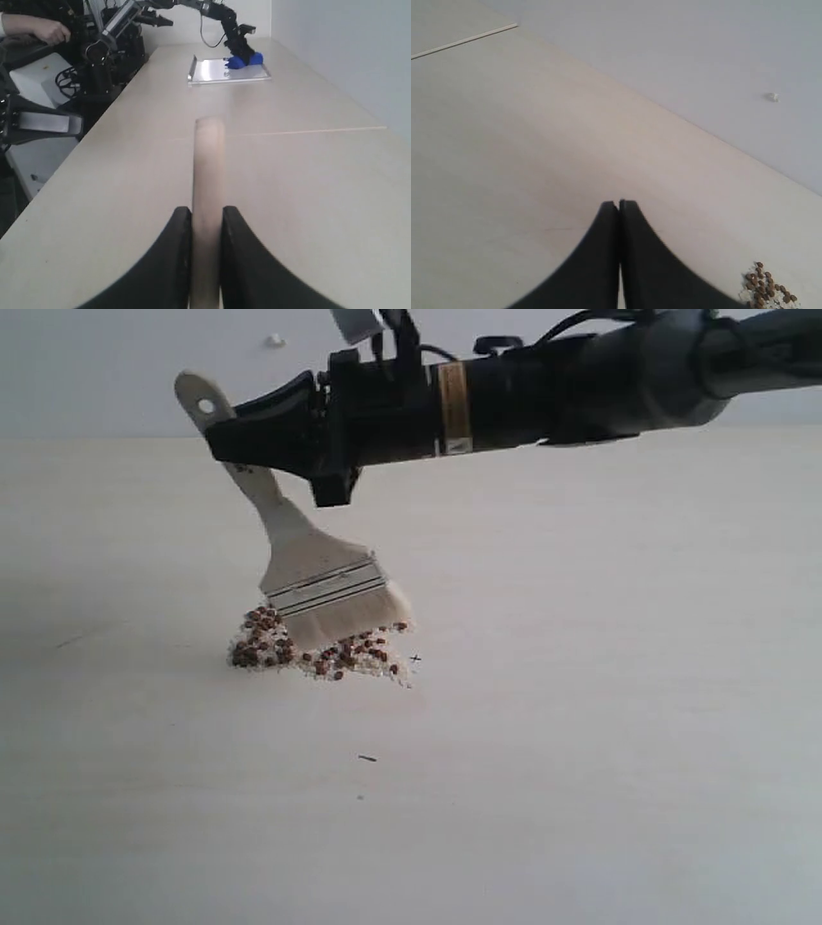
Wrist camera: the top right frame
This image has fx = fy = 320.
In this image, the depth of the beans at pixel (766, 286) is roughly 38.5 cm.
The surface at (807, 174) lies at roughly 62.4 cm from the camera.
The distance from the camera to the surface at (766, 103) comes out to 57.3 cm.
